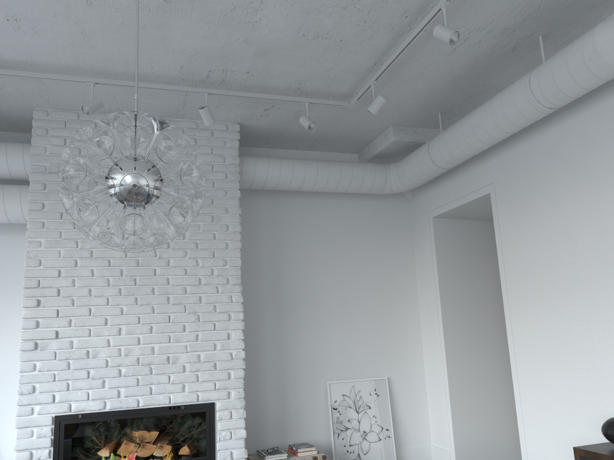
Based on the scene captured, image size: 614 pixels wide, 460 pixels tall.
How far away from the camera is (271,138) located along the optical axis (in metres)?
5.17

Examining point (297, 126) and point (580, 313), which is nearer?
point (580, 313)

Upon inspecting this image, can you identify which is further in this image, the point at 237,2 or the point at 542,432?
the point at 542,432

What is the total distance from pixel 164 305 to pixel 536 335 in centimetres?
287

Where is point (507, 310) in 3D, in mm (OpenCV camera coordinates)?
(1613, 649, 4277)

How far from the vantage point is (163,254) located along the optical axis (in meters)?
4.33

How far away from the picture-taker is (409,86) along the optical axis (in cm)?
421

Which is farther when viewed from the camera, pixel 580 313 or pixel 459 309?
pixel 459 309

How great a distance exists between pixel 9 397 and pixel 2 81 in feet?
8.16

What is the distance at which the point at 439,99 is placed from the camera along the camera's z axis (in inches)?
177

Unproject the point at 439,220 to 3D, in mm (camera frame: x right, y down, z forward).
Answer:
(1352, -95, 5415)

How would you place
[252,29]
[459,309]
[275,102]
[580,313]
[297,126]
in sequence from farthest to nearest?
[459,309] > [297,126] > [275,102] > [580,313] > [252,29]

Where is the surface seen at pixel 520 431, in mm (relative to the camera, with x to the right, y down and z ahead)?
(1651, 1562, 4117)

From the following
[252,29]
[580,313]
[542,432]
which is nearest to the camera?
[252,29]

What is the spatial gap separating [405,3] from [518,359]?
9.06 ft

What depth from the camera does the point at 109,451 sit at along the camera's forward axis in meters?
3.93

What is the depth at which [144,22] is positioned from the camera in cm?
321

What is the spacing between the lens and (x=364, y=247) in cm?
554

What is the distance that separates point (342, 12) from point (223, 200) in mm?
1961

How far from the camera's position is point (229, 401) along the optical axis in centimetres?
426

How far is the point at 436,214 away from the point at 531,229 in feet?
4.43

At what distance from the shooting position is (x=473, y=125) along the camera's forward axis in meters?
4.01

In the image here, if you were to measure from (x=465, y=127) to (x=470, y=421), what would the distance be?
281 centimetres
